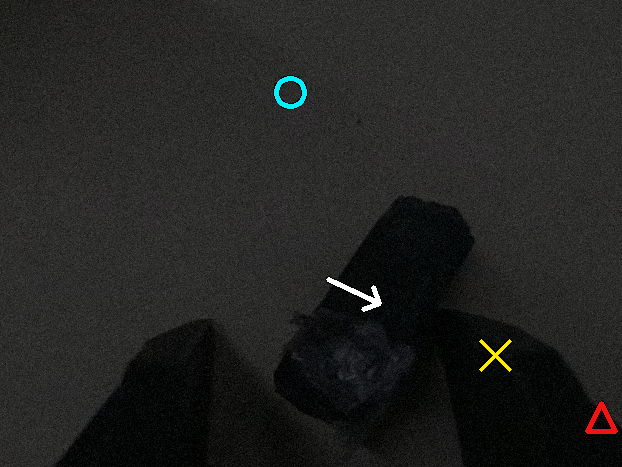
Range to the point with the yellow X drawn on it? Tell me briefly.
About 84 mm.

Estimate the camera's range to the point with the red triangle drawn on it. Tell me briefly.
It's 70 mm away.

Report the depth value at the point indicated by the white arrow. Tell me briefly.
Around 91 mm.

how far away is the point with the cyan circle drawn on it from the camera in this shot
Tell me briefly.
It's 123 mm away.

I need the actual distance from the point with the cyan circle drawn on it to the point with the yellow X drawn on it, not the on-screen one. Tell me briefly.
approx 65 mm

